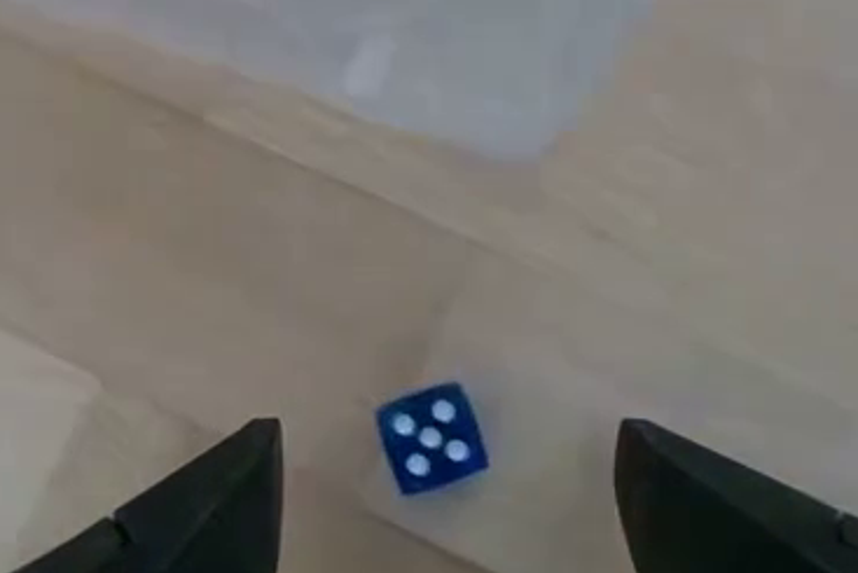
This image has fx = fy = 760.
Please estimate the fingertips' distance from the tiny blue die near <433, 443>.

0.6 cm

